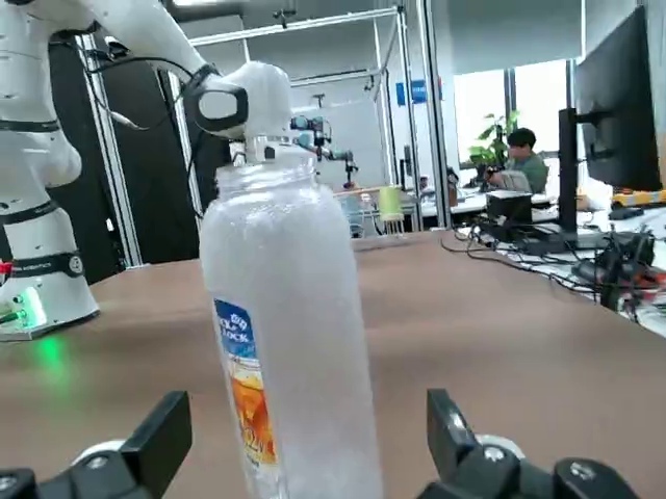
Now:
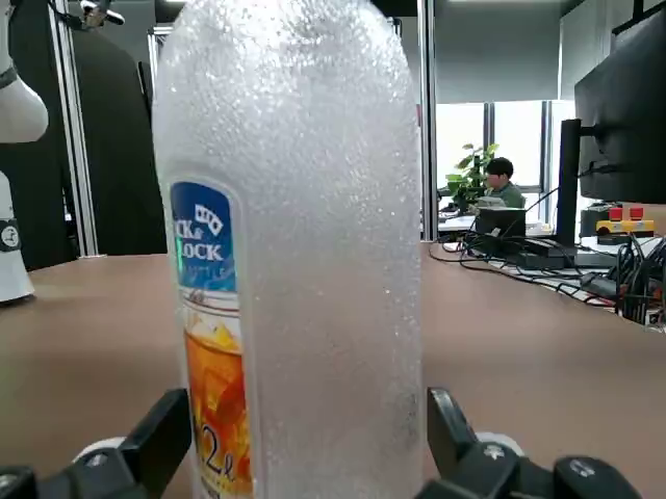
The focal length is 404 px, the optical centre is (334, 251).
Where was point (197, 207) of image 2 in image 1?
[232, 315]
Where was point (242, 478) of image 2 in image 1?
[270, 454]
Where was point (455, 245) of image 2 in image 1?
[468, 231]
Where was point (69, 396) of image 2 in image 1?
[147, 398]
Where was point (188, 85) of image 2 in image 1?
[221, 255]
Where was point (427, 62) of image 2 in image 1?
[428, 52]
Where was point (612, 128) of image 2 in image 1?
[605, 115]
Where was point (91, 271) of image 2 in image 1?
[138, 281]
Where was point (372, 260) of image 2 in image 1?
[328, 334]
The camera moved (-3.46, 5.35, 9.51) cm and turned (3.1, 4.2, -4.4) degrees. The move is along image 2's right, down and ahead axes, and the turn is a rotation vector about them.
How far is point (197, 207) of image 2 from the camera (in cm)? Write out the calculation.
Same point in image 1: (232, 315)
Lens distortion: small
With the camera's turn undone = (232, 315) rotated by (-3.1, -4.2, 4.4) degrees = (193, 330)
Disparity in y = 330 − 207 = 123 px
Pixels from centre = 330 − 251 = 79 px
Depth = (focal length × move down − pixels from centre × move ahead) / disparity = (404 × 5.35 − 79 × 9.51) / 123 = (2161.4 − 751.29) / 123 = 1410.11 / 123 = 11.5 cm
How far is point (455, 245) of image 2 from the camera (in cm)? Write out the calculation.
Same point in image 1: (468, 231)
Lens distortion: small
With the camera's turn undone = (468, 231) rotated by (-3.1, -4.2, 4.4) degrees = (436, 262)
Disparity in x = 436 − 455 = -19 px
Pixels from centre = 436 − 334 = 102 px
Depth = (focal length × move right − pixels from centre × move ahead) / disparity = (404 × (-3.46) − 102 × 9.51) / (-19) = (-1397.84 − 970.02) / (-19) = -2367.86 / (-19) = 124.6 cm
